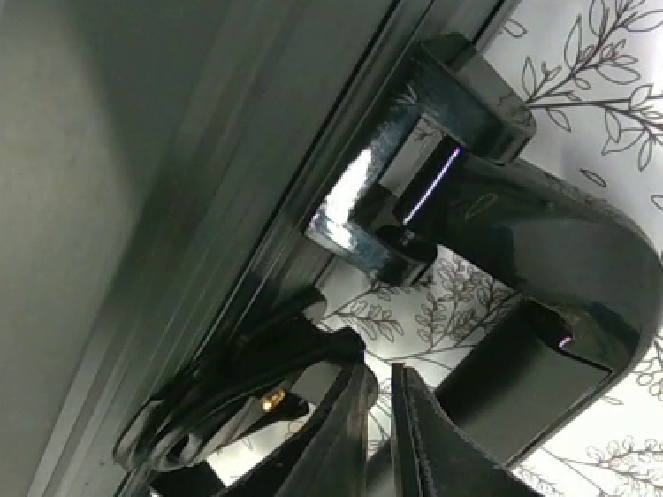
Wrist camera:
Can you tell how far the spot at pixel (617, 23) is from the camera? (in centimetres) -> 12.2 cm
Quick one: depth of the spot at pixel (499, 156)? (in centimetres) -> 9.7 cm
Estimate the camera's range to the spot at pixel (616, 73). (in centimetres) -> 12.5 cm
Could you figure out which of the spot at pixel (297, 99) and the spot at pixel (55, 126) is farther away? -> the spot at pixel (297, 99)
